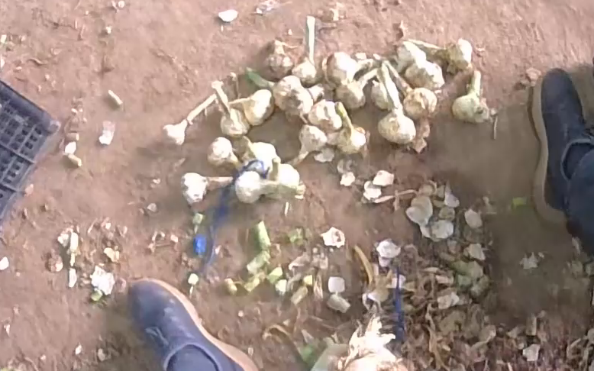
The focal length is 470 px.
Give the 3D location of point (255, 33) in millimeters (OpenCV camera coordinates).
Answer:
(-84, -322, 947)

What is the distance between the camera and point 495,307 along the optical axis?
0.671 m

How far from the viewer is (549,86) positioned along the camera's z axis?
2.393 feet

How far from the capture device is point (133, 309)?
782mm

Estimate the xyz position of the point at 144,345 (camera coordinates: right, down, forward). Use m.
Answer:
(-0.274, 0.280, 0.771)

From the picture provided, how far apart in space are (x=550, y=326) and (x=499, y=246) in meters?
0.159

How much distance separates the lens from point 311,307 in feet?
2.379

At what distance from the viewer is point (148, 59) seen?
968mm

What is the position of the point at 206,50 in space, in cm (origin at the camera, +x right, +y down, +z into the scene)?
(-18.6, -28.8, 95.0)

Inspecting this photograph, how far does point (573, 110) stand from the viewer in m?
0.701

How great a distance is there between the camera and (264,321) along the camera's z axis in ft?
2.415

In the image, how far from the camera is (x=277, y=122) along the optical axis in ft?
2.804

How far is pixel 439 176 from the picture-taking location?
0.771 meters
